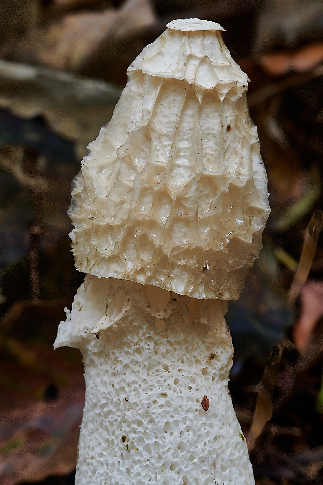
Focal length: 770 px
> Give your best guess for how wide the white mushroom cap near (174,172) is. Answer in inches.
Around 1.1 in, I'd say.
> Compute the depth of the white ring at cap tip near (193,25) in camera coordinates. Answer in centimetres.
11.8 cm from the camera.
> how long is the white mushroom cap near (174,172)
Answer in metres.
Roughly 0.042 m at its longest.
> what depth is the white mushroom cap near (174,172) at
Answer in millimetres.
I'd say 117 mm.
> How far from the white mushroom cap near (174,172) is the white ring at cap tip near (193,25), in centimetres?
About 2.3 cm, straight-line.
